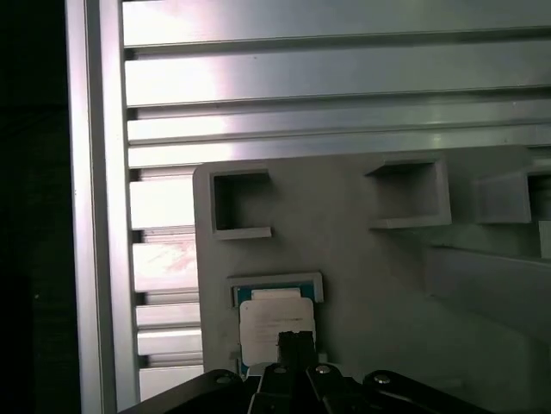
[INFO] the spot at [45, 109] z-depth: 103.3 cm
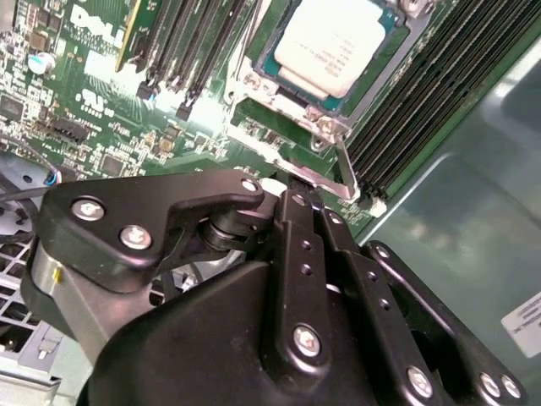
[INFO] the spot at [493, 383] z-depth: 8.2 cm
